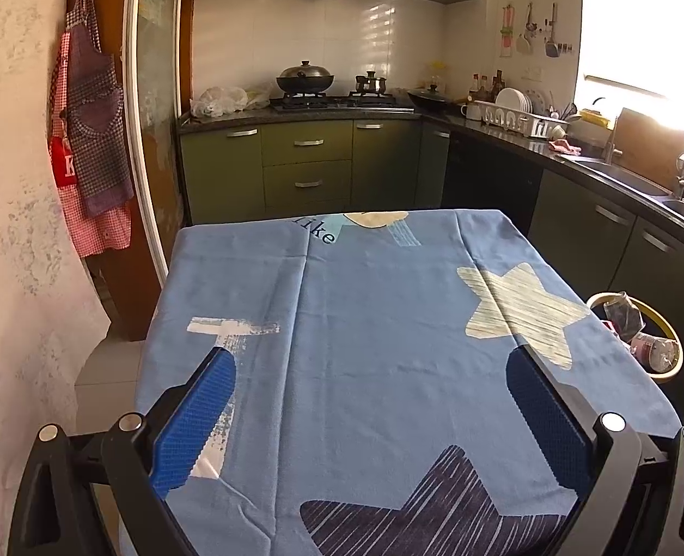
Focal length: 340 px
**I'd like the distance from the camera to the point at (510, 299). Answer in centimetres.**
42.0

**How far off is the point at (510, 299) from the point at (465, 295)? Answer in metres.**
0.065

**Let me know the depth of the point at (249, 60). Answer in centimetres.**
161.8

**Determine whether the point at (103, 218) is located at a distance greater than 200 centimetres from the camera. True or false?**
False.

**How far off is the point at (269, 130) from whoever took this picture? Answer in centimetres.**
145.2

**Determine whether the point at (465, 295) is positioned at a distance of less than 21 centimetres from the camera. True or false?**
False.

